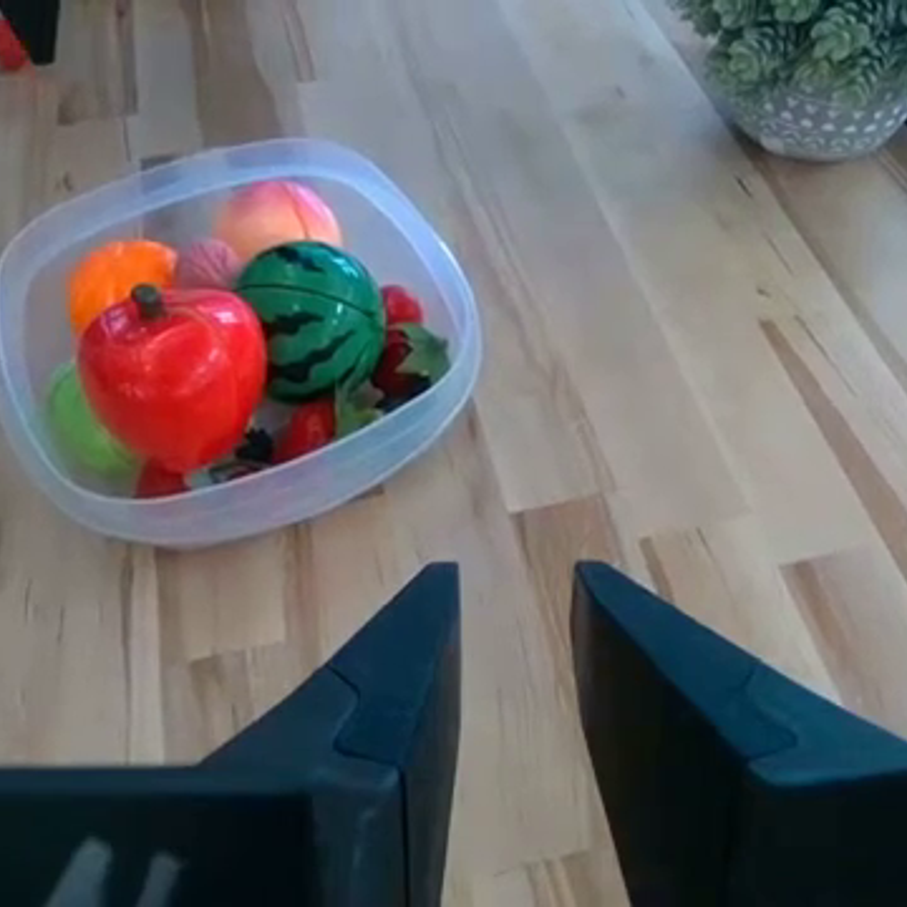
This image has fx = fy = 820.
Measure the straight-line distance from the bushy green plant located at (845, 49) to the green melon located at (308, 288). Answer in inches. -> 9.8
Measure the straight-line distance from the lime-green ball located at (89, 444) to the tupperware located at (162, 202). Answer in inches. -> 4.8
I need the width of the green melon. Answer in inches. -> 1.7
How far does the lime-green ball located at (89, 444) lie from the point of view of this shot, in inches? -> 11.2
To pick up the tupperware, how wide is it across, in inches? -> 6.8
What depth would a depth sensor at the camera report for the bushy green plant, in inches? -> 13.4
